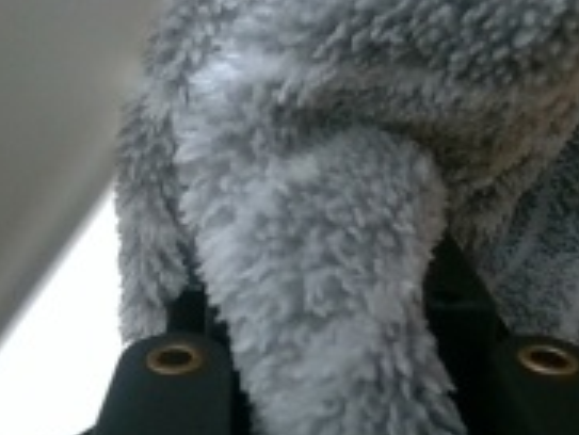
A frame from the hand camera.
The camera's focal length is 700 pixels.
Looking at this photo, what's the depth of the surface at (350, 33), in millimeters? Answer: 78 millimeters
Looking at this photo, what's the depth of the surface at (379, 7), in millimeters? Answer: 77 millimeters
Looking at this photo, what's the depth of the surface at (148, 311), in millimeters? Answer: 97 millimeters
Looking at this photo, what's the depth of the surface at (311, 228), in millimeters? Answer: 77 millimeters
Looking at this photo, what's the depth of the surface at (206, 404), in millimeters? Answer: 67 millimeters
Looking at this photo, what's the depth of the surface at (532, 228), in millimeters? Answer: 135 millimeters
